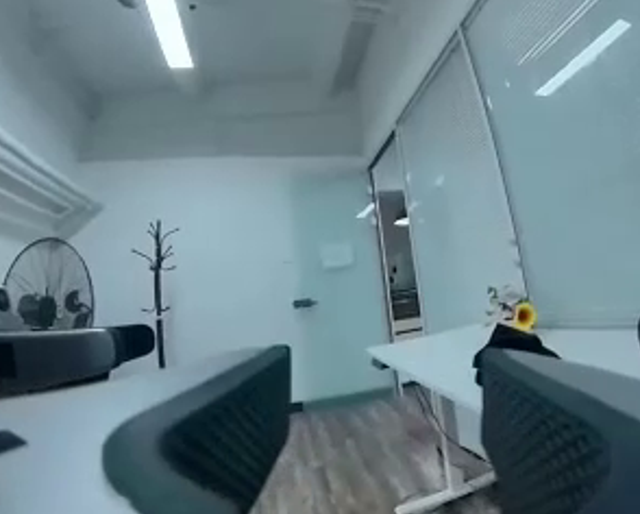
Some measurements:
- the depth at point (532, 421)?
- around 0.07 m
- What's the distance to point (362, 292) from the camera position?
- around 3.15 m
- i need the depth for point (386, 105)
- around 2.59 m
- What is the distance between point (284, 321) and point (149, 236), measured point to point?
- around 1.48 m
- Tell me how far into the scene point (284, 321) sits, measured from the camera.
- around 3.05 m
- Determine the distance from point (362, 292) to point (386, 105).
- around 1.76 m
